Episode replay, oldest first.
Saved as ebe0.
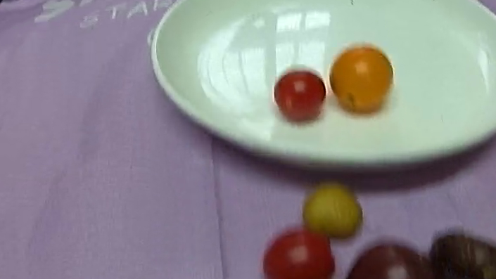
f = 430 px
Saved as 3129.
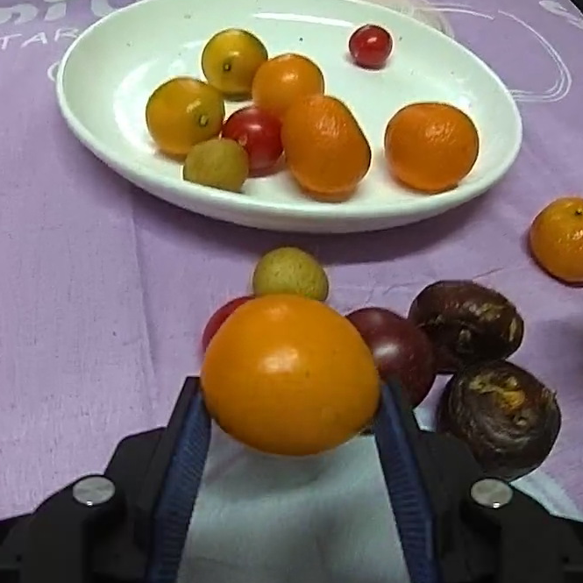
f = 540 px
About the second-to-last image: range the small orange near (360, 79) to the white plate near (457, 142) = 6.8 centimeters
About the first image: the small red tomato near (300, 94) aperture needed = 2.9 centimeters
